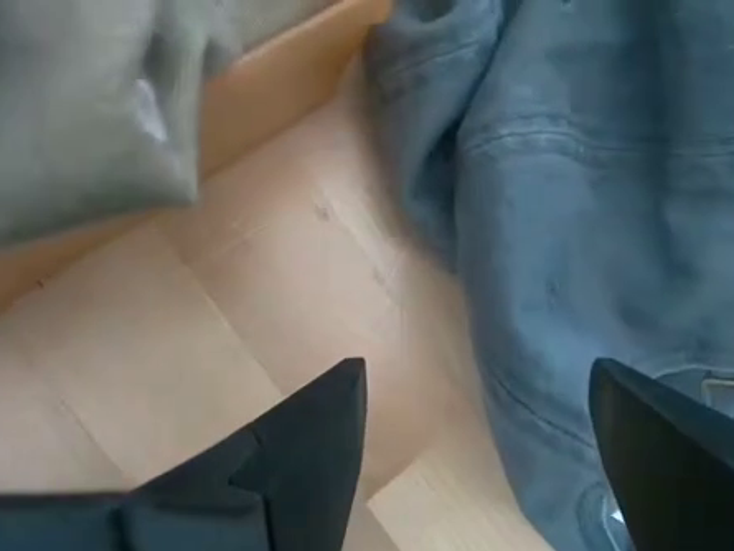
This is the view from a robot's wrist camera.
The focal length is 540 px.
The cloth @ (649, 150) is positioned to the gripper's right.
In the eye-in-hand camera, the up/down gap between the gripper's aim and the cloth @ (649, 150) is 41 millimeters up.
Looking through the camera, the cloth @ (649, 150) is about 149 millimeters away.
